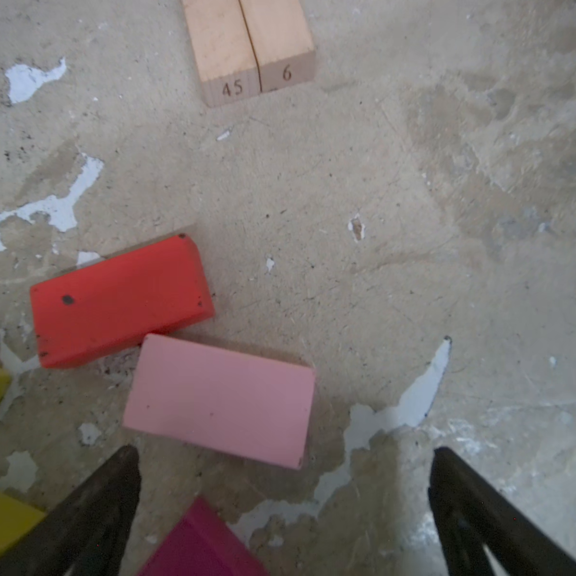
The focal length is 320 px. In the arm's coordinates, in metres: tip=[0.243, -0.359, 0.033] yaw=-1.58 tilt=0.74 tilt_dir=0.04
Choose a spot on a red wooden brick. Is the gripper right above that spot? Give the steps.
Red wooden brick: pixel (140, 293)
Where the gripper would land: (282, 464)
Gap right in the image ≈ -0.050 m
Gap up in the image ≈ 0.053 m
Image right, in the arm's axes = (cos(yaw), sin(yaw)) = (cos(-1.58), sin(-1.58)) = (-0.009, -1.000)
Image up, in the arm's axes = (-sin(yaw), cos(yaw)) = (1.000, -0.009)
Move = gap right × image right + gap up × image up = -0.050 × (-0.009, -1.000) + 0.053 × (1.000, -0.009) = (0.053, 0.050) m
New position = tip + move = (0.243, -0.359) + (0.053, 0.050) = (0.296, -0.309) m
Distance to move = √(0.053² + 0.050²) = 0.073 m
Lined up (within 0.02 m)? 0.073 ≥ 0.02, so no
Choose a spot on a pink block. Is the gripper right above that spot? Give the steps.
Pink block: pixel (226, 401)
Where the gripper would land: (282, 464)
Gap right in the image ≈ -0.018 m
Gap up in the image ≈ 0.018 m
Image right, in the arm's axes = (cos(yaw), sin(yaw)) = (cos(-1.58), sin(-1.58)) = (-0.009, -1.000)
Image up, in the arm's axes = (-sin(yaw), cos(yaw)) = (1.000, -0.009)
Move = gap right × image right + gap up × image up = -0.018 × (-0.009, -1.000) + 0.018 × (1.000, -0.009) = (0.018, 0.018) m
New position = tip + move = (0.243, -0.359) + (0.018, 0.018) = (0.261, -0.341) m
Distance to move = √(0.018² + 0.018²) = 0.025 m
Lined up (within 0.02 m)? 0.025 ≥ 0.02, so no
